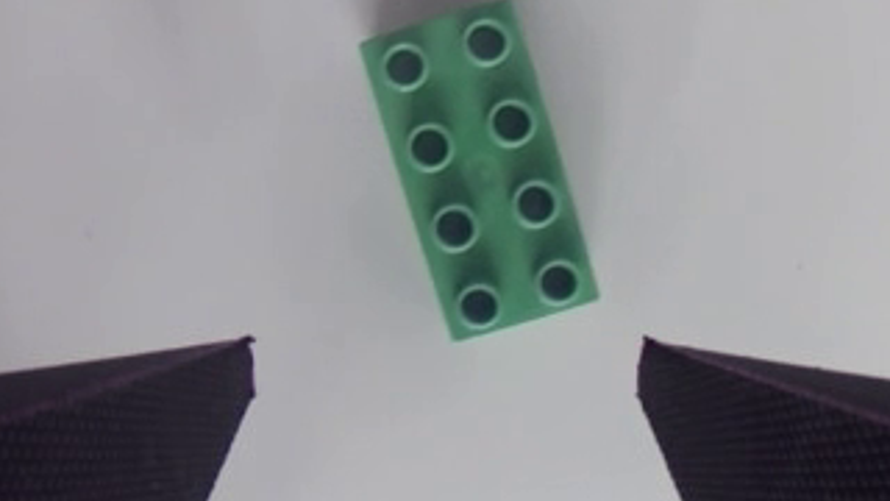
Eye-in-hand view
Input: The small green brick @ (451, 68): how wide (mm)?
Output: From the image, the width of the small green brick @ (451, 68) is estimated at 30 millimeters.
Input: What's the end-to-end length of the small green brick @ (451, 68) (mm)?
Output: Based on the photo, the length of the small green brick @ (451, 68) is estimated at 61 millimeters.
Input: distance from camera to the small green brick @ (451, 68) (mm)?
Output: Measured from the camera, the small green brick @ (451, 68) is 118 millimeters away.
